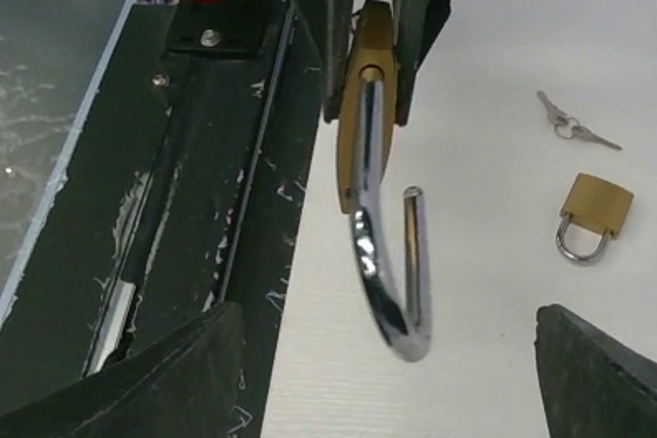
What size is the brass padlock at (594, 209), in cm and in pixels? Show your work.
Actual span ≈ 5.4 cm
Edge pixels: (570, 259), (608, 183)
Apparent span = √((608 - 570)² + (259 - 183)²) = 85 px
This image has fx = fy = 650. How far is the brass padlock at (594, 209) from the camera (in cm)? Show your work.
Distance from the camera = focal length · actual span / apparent span = 650 · 5.4 / 85 = 41.3 cm
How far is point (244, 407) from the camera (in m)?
0.372
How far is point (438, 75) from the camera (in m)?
0.470
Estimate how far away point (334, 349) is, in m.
0.370
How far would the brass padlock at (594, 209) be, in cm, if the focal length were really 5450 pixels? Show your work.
Distance from the camera = focal length · actual span / apparent span = 5450 · 5.4 / 85 = 346.2 cm
